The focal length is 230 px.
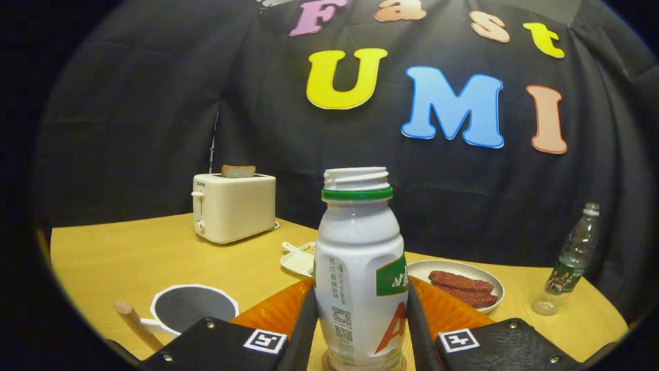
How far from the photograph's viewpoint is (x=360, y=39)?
608mm

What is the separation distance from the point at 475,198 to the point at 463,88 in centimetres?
35.8

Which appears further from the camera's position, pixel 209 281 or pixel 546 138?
pixel 546 138

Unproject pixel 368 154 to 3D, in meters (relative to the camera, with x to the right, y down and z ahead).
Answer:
(0.107, -0.101, 0.620)

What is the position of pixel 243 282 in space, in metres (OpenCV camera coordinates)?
(-0.141, 0.170, 0.307)

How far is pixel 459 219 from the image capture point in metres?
0.528

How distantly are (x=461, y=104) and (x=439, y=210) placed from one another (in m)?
0.342

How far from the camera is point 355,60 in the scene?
2.030 ft

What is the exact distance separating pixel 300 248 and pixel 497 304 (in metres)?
0.372

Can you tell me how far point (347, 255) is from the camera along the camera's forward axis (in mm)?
98

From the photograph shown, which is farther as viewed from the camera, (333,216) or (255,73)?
(255,73)

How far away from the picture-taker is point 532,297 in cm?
22.9

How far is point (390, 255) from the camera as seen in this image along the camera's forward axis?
0.099m

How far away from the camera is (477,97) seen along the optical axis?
485mm

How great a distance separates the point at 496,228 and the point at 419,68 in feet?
1.877

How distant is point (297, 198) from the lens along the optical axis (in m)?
0.719

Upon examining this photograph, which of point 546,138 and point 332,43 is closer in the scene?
point 546,138

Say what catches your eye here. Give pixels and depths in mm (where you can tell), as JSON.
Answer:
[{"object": "tabletop", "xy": [124, 257]}, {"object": "uncapped bottle", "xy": [360, 277], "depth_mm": 96}]
